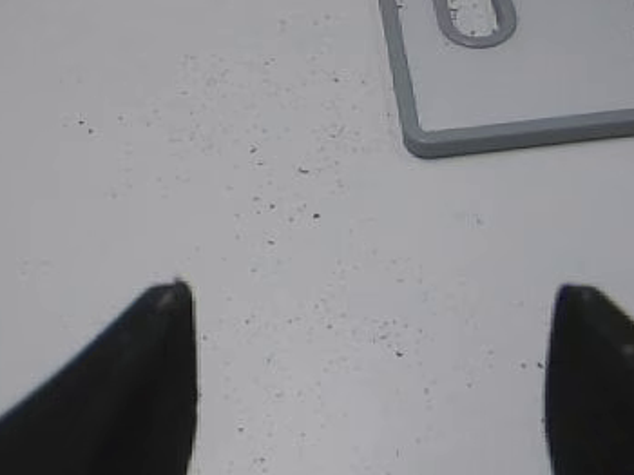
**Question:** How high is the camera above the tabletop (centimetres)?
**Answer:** 33.5 cm

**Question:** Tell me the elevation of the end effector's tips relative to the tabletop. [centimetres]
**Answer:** 22.1 cm

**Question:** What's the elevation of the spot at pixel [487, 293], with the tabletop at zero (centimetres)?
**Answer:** 0.0 cm

